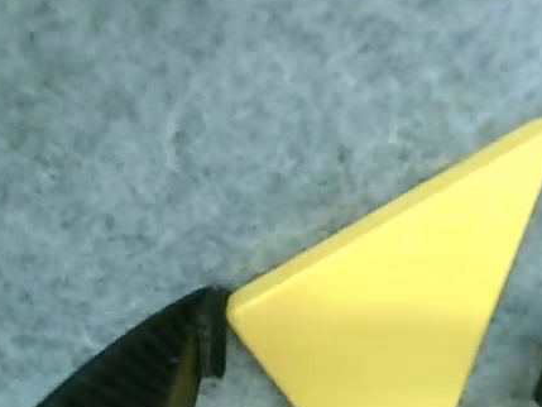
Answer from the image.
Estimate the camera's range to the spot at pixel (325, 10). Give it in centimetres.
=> 9.5 cm
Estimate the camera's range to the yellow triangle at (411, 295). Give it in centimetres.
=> 10.6 cm
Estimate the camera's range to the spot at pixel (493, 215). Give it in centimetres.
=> 10.0 cm
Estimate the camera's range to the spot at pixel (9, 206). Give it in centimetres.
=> 11.3 cm
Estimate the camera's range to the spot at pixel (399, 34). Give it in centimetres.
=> 9.6 cm
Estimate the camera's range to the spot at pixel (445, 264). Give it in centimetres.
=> 10.3 cm
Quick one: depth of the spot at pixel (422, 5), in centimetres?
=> 9.4 cm
